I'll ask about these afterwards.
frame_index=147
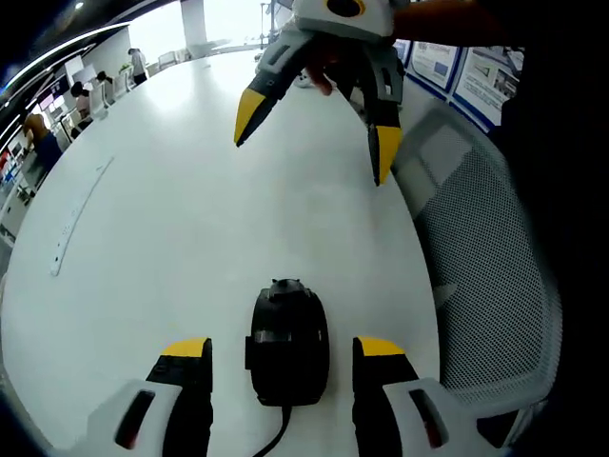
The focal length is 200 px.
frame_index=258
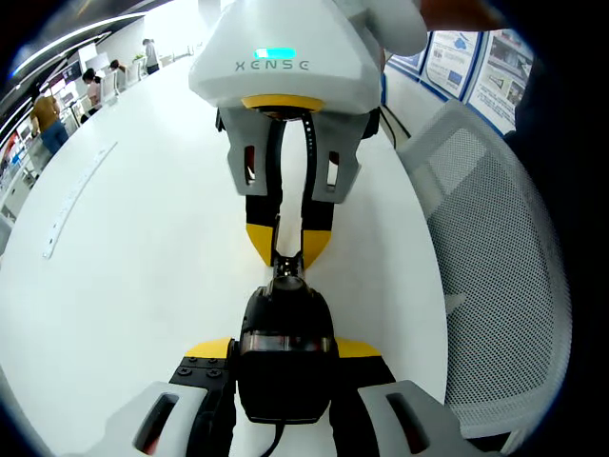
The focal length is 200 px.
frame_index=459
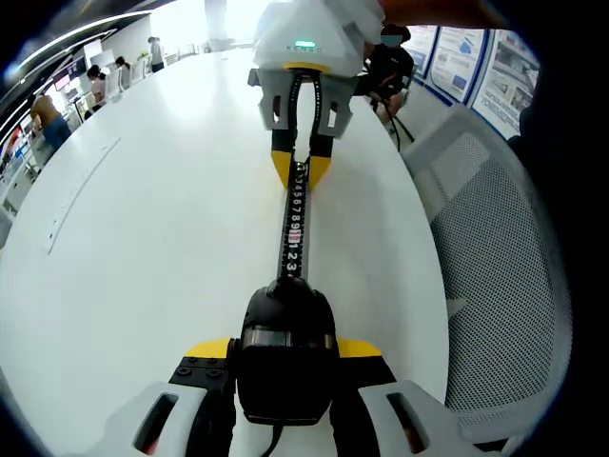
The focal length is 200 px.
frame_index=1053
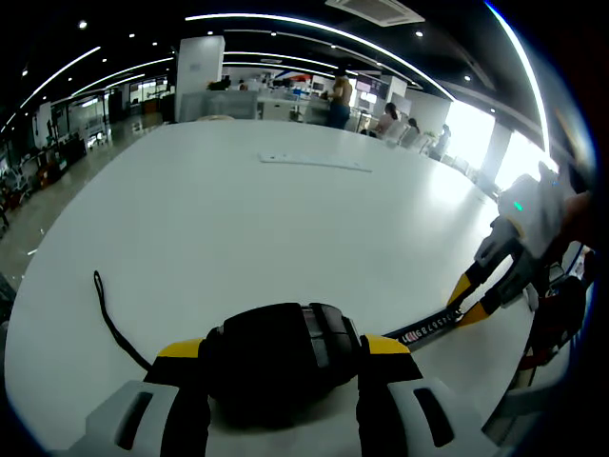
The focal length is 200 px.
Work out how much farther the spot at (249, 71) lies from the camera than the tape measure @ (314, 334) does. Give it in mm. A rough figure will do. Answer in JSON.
{"estimate_mm": 4167}
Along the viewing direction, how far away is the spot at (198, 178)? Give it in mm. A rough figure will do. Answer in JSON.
{"estimate_mm": 329}
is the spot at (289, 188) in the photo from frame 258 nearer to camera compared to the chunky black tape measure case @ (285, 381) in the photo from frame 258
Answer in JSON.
{"estimate": false}
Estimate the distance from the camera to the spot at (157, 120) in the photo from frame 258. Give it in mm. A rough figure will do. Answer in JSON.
{"estimate_mm": 323}
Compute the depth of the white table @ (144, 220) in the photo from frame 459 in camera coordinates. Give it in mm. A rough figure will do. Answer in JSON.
{"estimate_mm": 190}
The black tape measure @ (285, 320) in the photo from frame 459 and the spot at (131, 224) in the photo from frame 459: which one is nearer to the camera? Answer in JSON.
{"estimate": "black tape measure @ (285, 320) in the photo from frame 459"}
